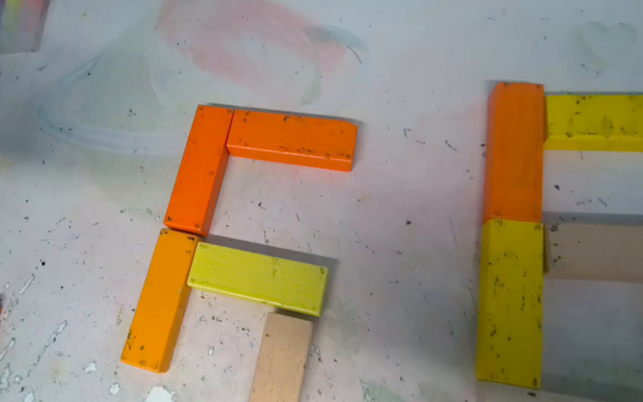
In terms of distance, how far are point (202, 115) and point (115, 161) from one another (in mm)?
81

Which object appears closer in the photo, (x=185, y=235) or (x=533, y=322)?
(x=533, y=322)

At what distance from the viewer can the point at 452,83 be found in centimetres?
29.8

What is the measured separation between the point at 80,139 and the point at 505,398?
1.141 ft

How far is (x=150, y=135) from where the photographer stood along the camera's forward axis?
29.4 centimetres

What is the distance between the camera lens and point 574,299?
239 mm

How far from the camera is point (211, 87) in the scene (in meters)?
0.308

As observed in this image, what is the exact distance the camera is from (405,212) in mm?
263

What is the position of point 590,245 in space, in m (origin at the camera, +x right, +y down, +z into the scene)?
(0.153, 0.026, 0.237)

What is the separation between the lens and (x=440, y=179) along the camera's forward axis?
0.888 ft

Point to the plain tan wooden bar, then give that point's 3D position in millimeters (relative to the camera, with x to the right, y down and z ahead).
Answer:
(273, 397), at (-29, 110, 207)

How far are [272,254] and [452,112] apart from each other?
15.8 centimetres

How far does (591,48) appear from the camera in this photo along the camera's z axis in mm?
303

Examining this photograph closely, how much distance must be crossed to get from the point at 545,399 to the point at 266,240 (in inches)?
7.21

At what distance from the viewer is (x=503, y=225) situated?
0.243 meters

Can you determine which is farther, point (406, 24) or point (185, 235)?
point (406, 24)

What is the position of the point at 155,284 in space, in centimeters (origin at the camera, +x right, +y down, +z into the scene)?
(-11.2, 5.3, 23.3)

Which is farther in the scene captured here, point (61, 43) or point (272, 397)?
point (61, 43)
